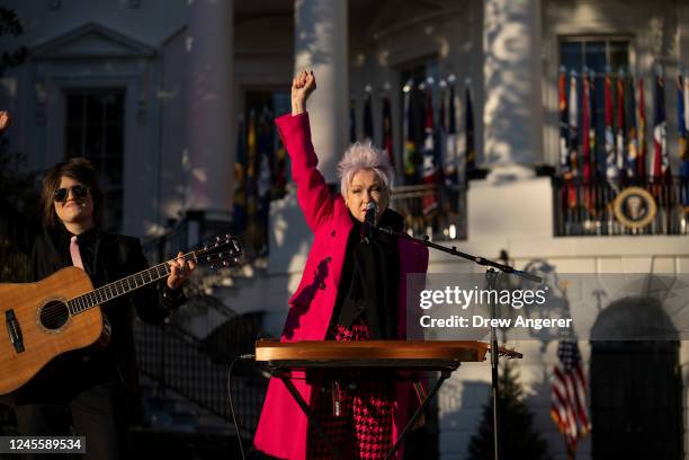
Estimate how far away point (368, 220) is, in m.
5.918
